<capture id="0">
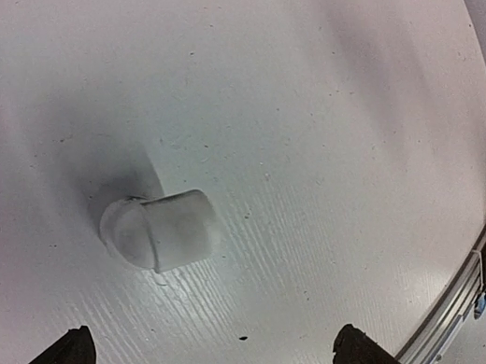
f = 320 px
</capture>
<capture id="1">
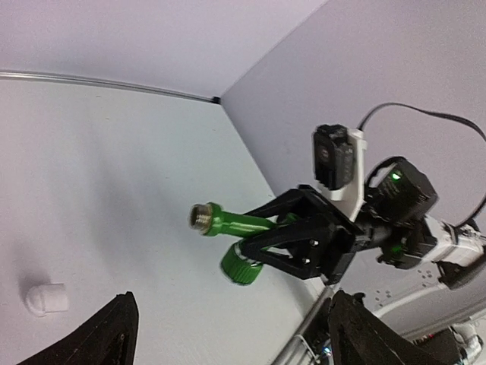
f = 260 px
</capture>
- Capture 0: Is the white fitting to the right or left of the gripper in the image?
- Left
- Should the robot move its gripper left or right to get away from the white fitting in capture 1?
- Right
